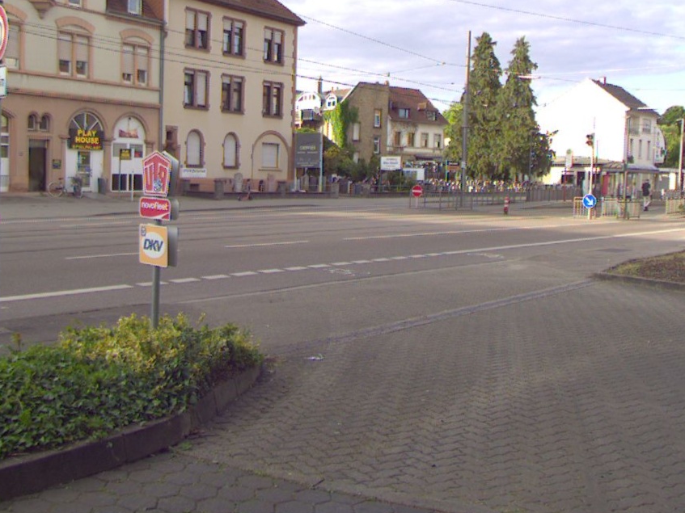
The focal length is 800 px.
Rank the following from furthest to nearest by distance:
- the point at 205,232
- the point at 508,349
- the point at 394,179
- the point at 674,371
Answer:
1. the point at 394,179
2. the point at 205,232
3. the point at 508,349
4. the point at 674,371

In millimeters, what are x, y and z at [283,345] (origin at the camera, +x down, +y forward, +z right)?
(876, 8261, -627)

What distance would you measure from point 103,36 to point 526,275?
32.0 m

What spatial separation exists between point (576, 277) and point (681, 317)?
157 inches

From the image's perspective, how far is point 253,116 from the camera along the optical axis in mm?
50281

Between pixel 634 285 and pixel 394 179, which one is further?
pixel 394 179

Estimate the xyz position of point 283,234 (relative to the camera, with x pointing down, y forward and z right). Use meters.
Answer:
(-0.54, 20.40, -1.54)

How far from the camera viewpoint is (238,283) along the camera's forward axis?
12709 mm

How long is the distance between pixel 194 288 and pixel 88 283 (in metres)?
1.59

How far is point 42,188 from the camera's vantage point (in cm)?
3759

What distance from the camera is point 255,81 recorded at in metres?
50.0

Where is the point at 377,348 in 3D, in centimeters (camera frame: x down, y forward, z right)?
(88, 811, 33)

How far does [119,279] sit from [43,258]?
272 cm

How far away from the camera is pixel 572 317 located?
32.4 ft

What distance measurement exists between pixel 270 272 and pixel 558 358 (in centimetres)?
700

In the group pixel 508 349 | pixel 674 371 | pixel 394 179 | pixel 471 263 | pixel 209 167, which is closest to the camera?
pixel 674 371

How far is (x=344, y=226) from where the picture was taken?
2412 cm

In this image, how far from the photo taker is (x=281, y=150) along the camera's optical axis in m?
53.0

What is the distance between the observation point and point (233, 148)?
1930 inches

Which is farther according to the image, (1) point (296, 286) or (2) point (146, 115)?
(2) point (146, 115)

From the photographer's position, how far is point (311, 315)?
989 centimetres

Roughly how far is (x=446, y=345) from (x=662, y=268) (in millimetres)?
6882
